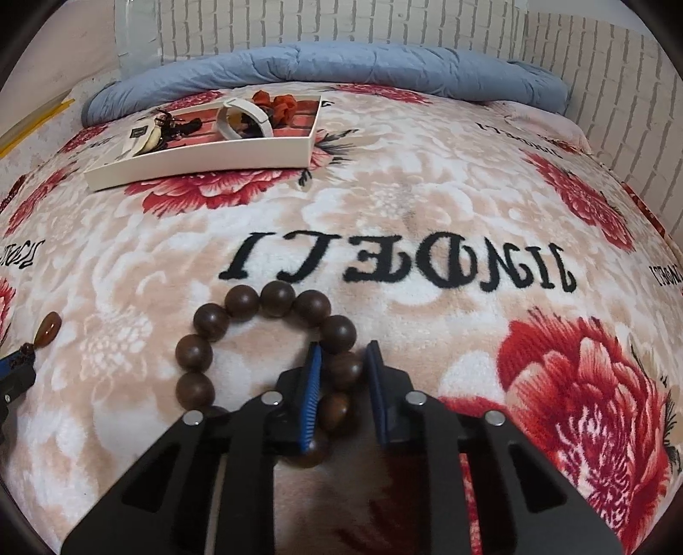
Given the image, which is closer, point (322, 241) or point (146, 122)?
point (322, 241)

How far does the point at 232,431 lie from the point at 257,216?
16.5cm

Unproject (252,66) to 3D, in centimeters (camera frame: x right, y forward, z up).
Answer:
(-28.5, 59.4, 68.0)

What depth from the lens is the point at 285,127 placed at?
328 mm

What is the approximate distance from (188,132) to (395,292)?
0.412m

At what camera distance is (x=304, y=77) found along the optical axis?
2.095 ft

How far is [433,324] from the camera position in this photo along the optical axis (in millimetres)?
134

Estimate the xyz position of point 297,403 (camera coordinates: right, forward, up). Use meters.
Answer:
(-0.014, 0.075, -0.038)

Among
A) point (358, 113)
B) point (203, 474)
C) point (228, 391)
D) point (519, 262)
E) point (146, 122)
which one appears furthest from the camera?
point (358, 113)

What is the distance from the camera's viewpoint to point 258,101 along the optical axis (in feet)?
1.046

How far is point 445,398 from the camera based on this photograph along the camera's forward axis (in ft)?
0.340

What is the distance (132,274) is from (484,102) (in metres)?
1.018

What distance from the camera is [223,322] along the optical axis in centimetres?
12.0

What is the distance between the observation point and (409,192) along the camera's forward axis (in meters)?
0.223

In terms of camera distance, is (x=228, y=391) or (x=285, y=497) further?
(x=228, y=391)

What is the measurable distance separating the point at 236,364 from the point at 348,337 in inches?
2.19

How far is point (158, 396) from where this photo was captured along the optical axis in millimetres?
94

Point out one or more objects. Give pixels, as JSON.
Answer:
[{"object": "bracelet", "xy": [273, 342]}]
